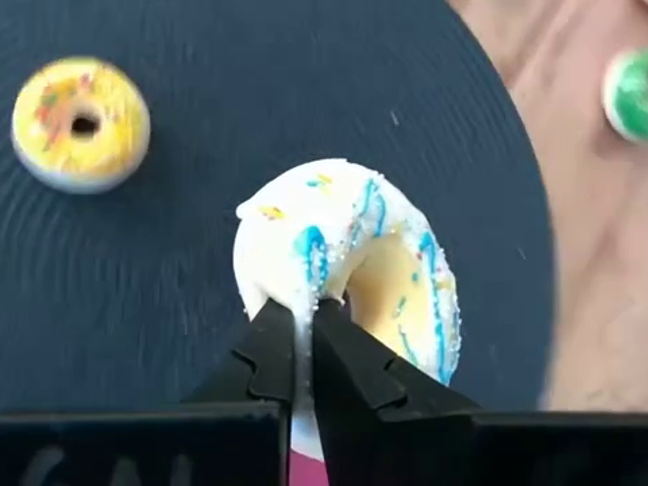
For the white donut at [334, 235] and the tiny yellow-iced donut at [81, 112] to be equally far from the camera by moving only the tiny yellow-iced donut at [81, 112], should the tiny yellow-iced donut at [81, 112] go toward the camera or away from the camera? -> Toward the camera.
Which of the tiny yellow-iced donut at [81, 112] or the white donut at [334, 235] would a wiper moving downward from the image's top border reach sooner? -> The tiny yellow-iced donut.
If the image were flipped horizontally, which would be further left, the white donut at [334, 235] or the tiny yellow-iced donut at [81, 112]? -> The white donut.
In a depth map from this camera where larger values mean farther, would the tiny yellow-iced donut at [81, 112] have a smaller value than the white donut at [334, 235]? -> No.
